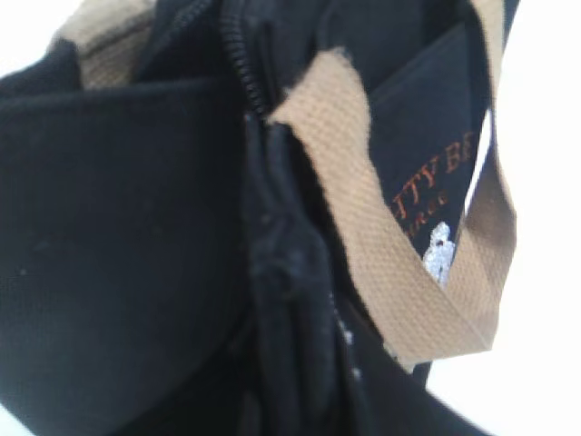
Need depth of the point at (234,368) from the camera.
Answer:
Roughly 3.2 in.
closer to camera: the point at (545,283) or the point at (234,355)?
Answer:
The nearer one is the point at (234,355).
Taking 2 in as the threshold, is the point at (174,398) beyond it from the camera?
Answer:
yes
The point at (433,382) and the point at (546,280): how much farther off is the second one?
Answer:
By about 1.4 in.
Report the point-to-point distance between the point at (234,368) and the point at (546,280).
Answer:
Estimated: 9.0 in.
